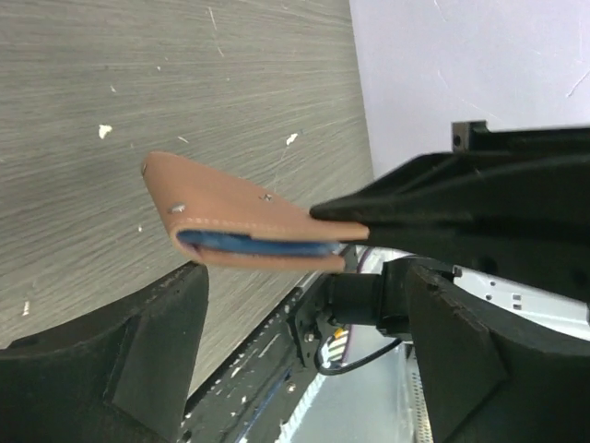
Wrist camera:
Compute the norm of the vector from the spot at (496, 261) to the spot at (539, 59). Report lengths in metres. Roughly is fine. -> 0.56
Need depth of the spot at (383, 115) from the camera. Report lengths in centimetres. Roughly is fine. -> 69
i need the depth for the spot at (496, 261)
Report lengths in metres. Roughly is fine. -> 0.16
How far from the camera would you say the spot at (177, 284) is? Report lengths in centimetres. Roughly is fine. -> 12
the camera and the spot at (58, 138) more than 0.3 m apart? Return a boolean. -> false
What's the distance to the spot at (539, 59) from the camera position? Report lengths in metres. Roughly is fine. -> 0.57
